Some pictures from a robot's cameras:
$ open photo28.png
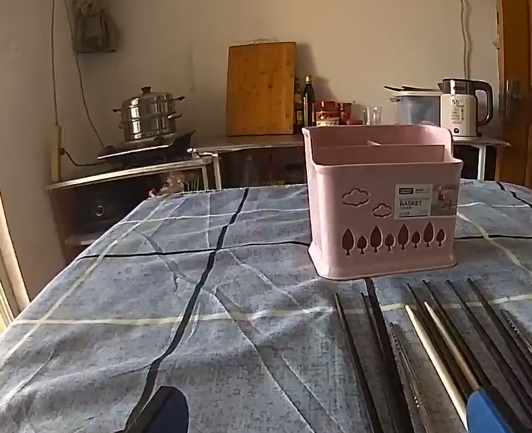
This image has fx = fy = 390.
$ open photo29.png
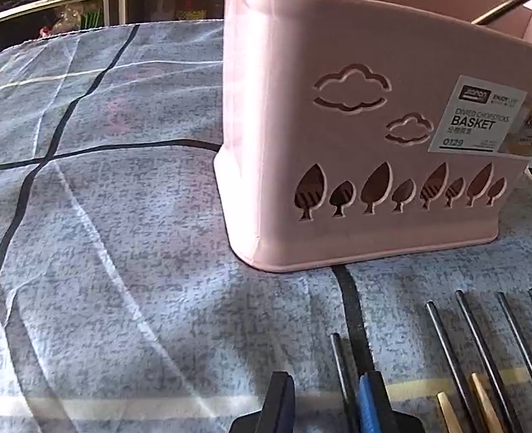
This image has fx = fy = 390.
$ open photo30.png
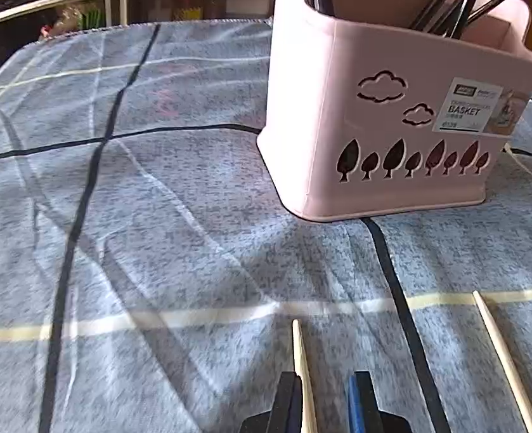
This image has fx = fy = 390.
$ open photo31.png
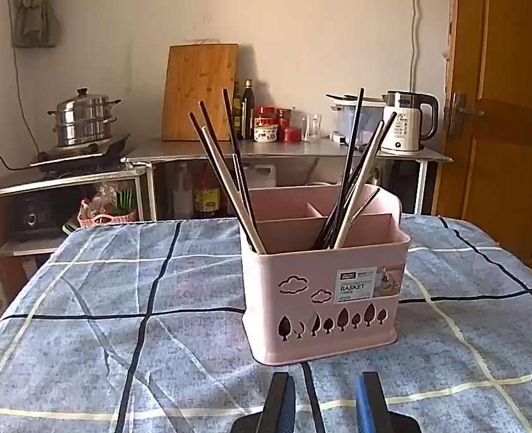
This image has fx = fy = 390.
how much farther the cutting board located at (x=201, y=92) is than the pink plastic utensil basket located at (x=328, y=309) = 130 centimeters.
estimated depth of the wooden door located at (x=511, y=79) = 136 centimeters.
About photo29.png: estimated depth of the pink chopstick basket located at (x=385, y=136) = 13 centimeters.
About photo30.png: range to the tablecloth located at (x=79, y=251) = 19 centimeters.
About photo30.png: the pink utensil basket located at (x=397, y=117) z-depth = 18 centimeters.
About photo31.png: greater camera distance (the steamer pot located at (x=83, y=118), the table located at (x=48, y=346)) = The steamer pot.
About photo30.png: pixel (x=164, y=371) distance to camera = 14 centimeters.
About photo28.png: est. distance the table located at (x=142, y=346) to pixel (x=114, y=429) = 9 centimeters.
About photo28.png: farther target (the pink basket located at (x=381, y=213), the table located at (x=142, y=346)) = The pink basket.
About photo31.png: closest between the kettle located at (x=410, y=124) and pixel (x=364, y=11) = The kettle located at (x=410, y=124).
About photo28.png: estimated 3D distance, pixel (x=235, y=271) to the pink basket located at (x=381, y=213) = 16 centimeters.
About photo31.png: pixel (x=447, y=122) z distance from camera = 143 centimeters.
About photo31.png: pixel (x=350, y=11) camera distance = 161 centimeters.
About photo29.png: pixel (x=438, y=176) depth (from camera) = 15 centimeters.
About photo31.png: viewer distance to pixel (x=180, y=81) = 163 centimeters.
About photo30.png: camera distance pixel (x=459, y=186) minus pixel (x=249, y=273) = 5 centimeters.
